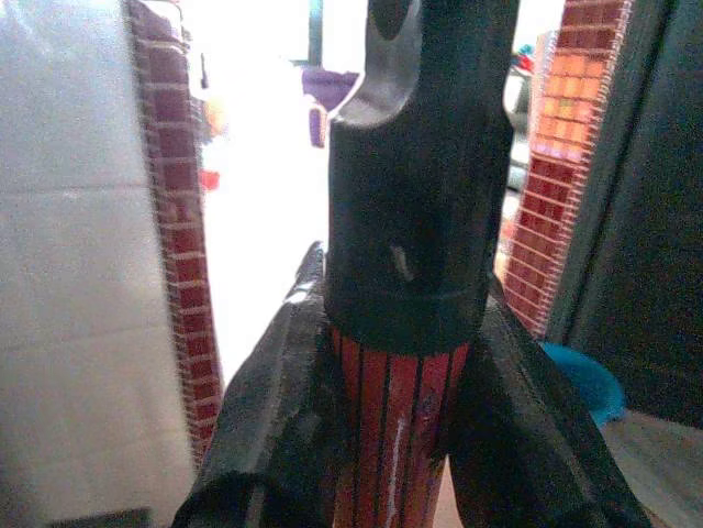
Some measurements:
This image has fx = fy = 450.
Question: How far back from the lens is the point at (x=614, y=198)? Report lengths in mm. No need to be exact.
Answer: 1121mm from the camera.

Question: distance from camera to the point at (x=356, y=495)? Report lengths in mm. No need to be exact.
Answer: It's 77mm away.

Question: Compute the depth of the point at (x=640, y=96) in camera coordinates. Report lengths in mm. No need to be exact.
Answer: It's 1019mm away.

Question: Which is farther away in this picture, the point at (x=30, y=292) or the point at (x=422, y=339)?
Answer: Probably the point at (x=30, y=292).

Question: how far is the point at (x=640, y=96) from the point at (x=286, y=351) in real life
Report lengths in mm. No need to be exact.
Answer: approx 1228mm

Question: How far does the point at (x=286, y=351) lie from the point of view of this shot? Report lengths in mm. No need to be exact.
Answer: Looks like 62mm.

